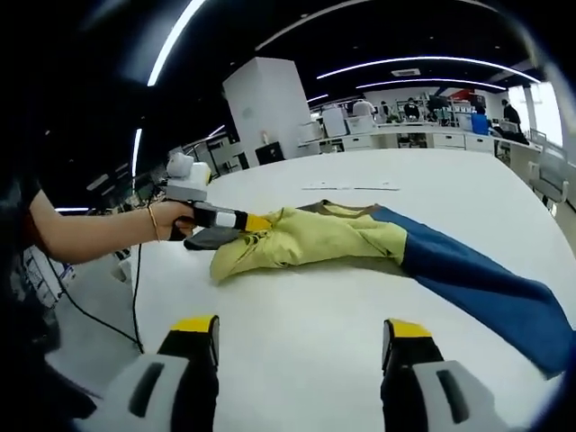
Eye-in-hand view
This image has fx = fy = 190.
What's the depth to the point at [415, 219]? approx. 28.6 cm
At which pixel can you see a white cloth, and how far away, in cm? This photo doesn't show any white cloth.
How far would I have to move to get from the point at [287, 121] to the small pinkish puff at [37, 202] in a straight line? I can't find the small pinkish puff in this picture.
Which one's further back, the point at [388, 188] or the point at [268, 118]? the point at [268, 118]
